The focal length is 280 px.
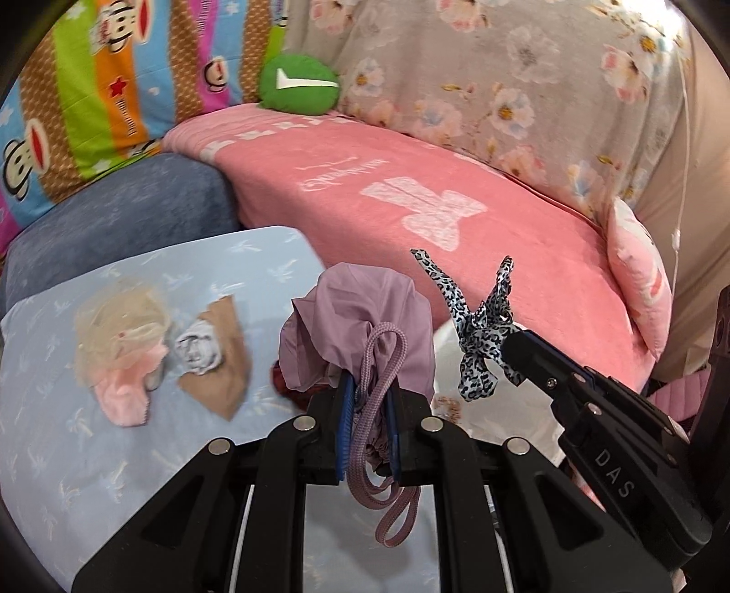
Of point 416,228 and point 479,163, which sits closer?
point 416,228

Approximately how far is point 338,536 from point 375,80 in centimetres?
125.3

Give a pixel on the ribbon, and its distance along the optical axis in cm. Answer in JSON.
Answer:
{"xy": [479, 329], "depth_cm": 15.3}

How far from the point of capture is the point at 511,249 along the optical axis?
0.502 metres

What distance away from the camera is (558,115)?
1.953 feet

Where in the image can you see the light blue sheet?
(91, 447)

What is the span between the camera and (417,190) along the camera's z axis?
0.580 metres

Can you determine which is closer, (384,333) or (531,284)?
(384,333)

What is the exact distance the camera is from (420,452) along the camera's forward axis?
0.071 meters

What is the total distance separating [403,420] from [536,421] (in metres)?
0.398

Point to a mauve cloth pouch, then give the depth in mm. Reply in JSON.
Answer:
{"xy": [356, 329], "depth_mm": 118}

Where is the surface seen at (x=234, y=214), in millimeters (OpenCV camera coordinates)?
(-391, -241, 710)

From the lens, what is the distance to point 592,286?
0.489m

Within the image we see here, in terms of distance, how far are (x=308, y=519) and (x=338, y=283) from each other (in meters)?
0.216

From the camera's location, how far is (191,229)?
0.603 m

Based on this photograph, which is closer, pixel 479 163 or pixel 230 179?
pixel 230 179

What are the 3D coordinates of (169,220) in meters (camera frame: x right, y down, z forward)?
(-0.490, -0.188, 0.531)

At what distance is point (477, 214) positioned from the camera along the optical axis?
1.866 ft

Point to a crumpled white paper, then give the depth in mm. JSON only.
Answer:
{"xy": [199, 349], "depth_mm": 232}

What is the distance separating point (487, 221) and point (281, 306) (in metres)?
0.457

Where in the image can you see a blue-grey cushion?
(128,215)

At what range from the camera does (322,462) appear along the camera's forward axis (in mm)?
68
